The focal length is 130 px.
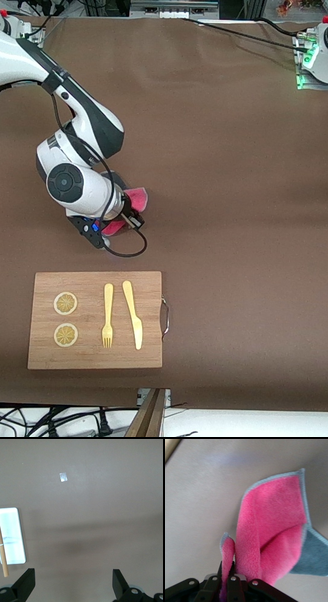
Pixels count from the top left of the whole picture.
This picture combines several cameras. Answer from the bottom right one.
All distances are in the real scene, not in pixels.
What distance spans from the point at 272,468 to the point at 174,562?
0.222 metres

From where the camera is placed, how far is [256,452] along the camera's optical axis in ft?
0.515

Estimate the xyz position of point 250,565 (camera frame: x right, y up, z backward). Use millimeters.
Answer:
(3, -47, -136)

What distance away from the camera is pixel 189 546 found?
211 mm

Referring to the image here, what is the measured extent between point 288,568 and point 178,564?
0.609ft

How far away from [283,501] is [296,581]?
152 mm

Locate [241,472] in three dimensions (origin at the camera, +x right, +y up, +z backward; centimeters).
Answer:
(-0.6, 6.0, -16.6)

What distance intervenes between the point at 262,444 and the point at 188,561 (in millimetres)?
214

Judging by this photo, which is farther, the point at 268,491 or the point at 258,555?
the point at 268,491

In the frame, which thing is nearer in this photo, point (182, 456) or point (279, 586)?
point (182, 456)

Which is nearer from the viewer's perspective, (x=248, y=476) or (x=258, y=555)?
(x=258, y=555)

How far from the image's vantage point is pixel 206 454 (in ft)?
0.516

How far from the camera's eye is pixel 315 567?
0.222 metres

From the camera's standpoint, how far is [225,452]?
0.157 metres

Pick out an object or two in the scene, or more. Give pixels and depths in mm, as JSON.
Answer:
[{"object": "cloth", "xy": [273, 530], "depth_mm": 191}]

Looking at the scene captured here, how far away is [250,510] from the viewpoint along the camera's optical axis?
16.6 centimetres

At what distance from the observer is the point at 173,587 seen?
100 mm

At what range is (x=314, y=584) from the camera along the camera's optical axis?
0.786 ft
